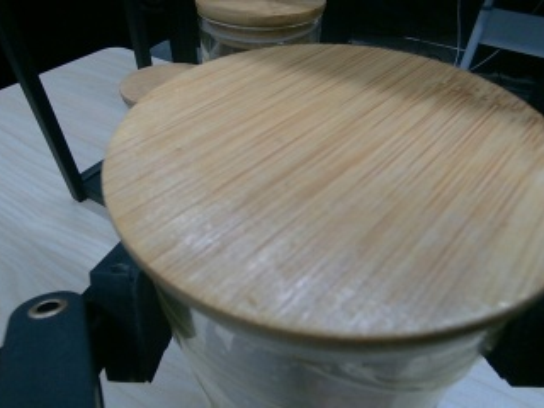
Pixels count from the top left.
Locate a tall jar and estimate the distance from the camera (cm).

260,21, 16.8 cm

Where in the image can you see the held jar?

345,186

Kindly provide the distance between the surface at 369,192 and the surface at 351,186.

0.3 cm.

